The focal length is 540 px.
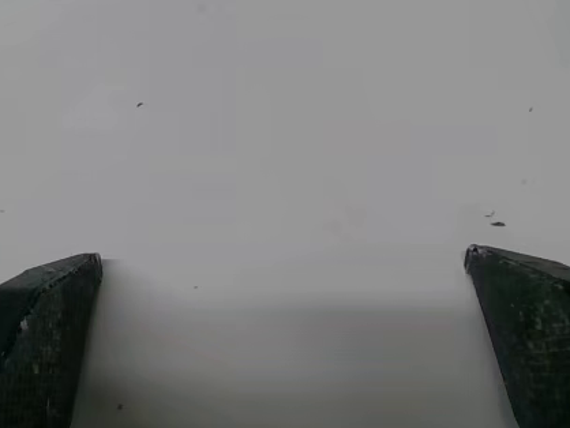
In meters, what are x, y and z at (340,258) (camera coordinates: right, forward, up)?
(0.010, 0.104, -0.009)

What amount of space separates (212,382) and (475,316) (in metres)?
0.05

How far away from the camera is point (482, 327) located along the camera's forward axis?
0.331ft

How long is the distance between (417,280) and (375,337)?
1.4 cm

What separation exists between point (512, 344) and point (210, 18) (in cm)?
10.0

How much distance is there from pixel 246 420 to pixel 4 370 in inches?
1.70

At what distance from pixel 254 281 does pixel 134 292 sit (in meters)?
0.02

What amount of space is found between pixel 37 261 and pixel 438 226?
0.08 m

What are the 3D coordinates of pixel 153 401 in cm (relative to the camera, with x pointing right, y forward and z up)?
(-2.3, 9.1, -3.3)

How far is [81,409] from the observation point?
9.2 centimetres

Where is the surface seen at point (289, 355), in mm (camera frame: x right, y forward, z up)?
(1, 96, -25)

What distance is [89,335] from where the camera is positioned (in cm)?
9.7

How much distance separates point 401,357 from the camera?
0.10 meters

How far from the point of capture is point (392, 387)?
0.10m

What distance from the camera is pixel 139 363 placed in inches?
3.71

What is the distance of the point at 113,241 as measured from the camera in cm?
10.4

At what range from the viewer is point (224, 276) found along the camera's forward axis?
0.10 m

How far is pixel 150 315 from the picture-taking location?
9.8 centimetres
